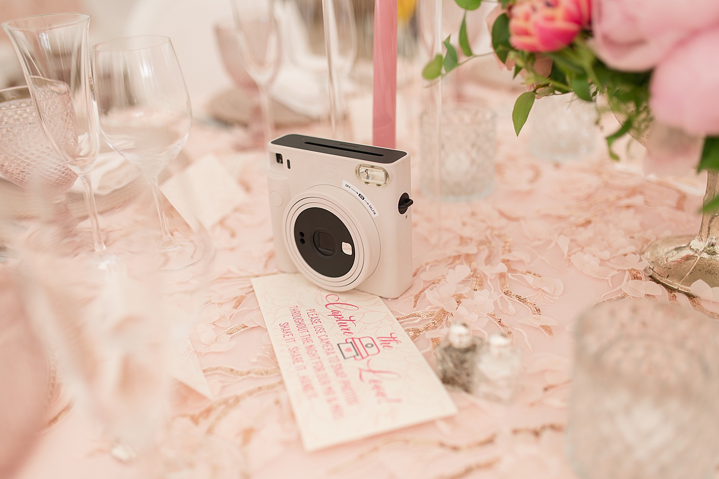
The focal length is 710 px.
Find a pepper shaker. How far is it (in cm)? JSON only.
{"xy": [458, 357], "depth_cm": 49.5}
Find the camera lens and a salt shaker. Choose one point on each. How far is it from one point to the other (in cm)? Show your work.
Camera lens: pixel (324, 242), depth: about 59.9 cm
Salt shaker: pixel (498, 369), depth: about 48.2 cm
Gap across the image: about 15.0 cm
Depth gap = 59.9 - 48.2 = 11.7 cm
Distance = sqrt(gap across the image^2 + depth gap^2) = sqrt(15.0^2 + 11.7^2) = 19.0 cm
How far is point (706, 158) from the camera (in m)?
0.466
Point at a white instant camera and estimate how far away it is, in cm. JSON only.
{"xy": [342, 214], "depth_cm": 56.9}
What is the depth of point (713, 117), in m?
0.430
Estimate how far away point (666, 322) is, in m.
0.456
